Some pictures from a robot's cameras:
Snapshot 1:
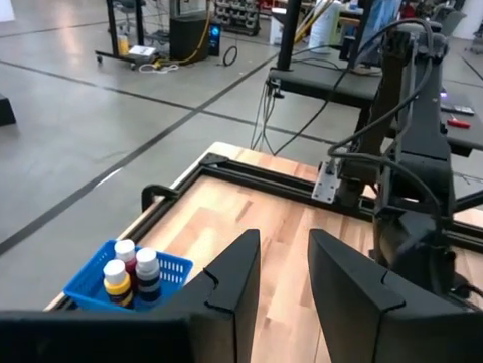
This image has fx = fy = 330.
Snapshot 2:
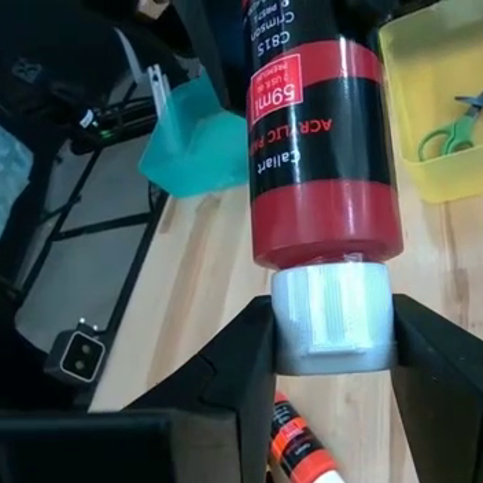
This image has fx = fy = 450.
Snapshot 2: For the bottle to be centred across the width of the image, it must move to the left.
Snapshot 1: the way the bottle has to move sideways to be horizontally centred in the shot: right.
